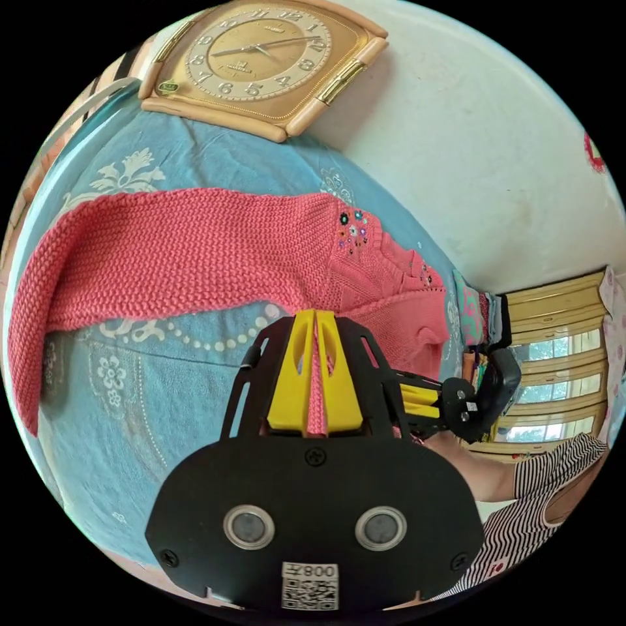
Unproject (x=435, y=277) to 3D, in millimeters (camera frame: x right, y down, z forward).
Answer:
(392, -130, 509)

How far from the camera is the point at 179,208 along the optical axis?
151 millimetres

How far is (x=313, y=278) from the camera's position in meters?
0.234

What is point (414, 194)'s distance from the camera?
0.477 m

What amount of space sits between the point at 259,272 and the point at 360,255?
20.5cm

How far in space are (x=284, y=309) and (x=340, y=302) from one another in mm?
87

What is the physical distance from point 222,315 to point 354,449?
0.613ft

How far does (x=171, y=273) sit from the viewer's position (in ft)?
0.491

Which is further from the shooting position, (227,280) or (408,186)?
(408,186)

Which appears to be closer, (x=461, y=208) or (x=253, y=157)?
(x=253, y=157)

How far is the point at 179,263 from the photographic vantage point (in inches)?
6.09

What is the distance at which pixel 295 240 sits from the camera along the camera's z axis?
23.7cm

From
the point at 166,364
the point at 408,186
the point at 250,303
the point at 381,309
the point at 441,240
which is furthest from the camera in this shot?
the point at 441,240

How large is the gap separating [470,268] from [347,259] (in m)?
1.099

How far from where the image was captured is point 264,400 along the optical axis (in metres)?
0.068

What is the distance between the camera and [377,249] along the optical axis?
14.24 inches

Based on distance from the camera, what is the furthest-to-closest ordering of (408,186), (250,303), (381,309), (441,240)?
(441,240)
(408,186)
(381,309)
(250,303)

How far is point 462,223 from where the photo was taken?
1.794ft

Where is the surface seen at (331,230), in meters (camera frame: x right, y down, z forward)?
(0.028, -0.142, 0.278)

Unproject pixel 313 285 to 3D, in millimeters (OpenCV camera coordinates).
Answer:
(-1, -40, 230)

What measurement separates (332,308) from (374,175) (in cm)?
47.6

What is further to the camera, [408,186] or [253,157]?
[408,186]

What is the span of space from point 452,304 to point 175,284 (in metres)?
0.964
